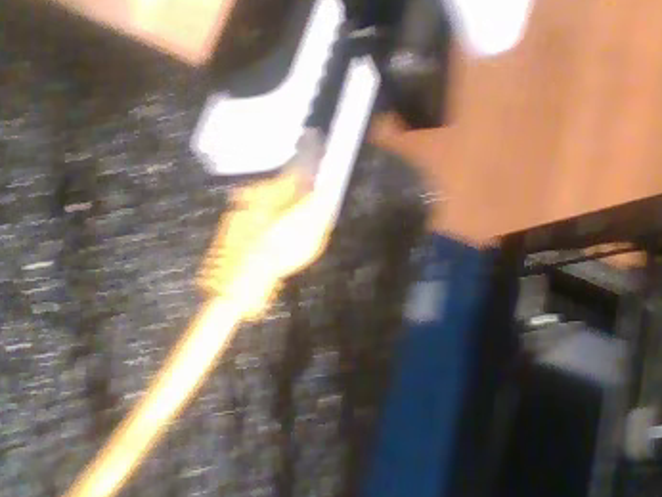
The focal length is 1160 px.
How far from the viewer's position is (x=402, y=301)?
0.633 meters

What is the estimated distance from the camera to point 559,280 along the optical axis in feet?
2.208

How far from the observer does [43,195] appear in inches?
20.84

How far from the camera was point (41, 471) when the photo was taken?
51.9cm

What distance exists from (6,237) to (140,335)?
0.251 feet

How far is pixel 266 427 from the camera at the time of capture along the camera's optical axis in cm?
58.1

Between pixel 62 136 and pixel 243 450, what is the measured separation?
0.174 metres

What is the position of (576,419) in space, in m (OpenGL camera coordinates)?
(0.135, -0.094, -0.636)

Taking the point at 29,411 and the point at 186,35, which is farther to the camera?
the point at 186,35

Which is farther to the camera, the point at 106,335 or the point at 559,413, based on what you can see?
the point at 559,413

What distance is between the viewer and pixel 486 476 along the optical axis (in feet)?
2.119

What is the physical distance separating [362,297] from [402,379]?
57mm

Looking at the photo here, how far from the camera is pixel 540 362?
65.8cm

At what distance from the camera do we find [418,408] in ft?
2.120

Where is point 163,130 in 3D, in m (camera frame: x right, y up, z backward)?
(-0.081, 0.057, -0.564)

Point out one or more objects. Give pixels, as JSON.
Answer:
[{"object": "cable", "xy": [176, 381]}]

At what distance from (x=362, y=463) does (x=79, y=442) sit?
0.154 metres

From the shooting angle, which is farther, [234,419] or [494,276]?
[494,276]
